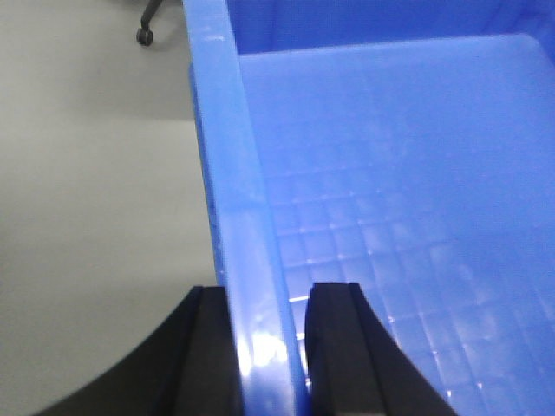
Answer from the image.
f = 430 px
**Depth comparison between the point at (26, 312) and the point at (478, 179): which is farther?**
point at (26, 312)

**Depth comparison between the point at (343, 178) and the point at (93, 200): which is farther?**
point at (93, 200)

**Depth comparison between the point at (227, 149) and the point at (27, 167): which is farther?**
point at (27, 167)

